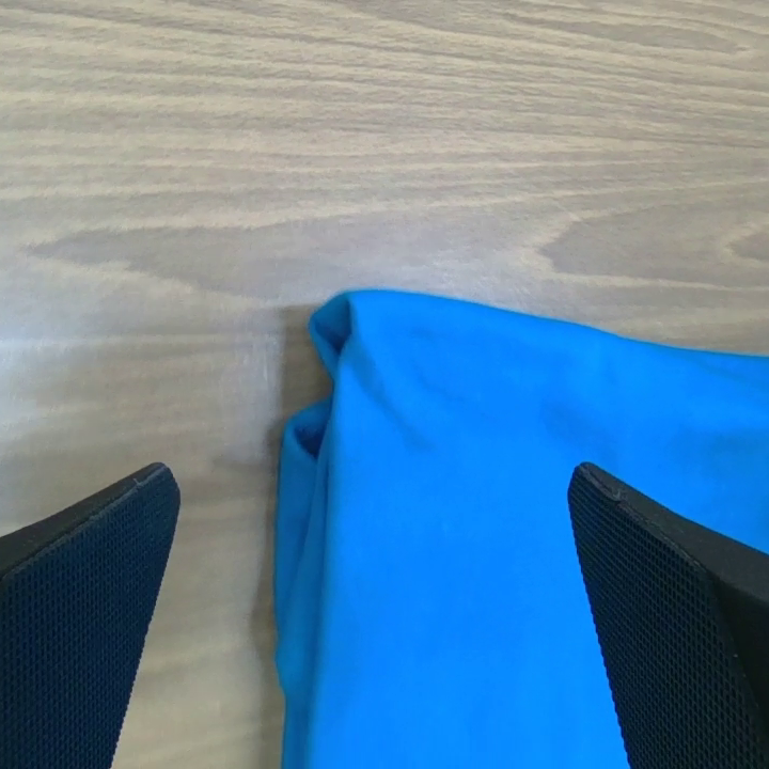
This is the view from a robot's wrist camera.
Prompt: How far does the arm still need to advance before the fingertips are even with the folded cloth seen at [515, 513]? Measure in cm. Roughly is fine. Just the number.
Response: 6

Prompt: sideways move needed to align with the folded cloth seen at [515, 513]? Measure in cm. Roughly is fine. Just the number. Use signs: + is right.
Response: 5

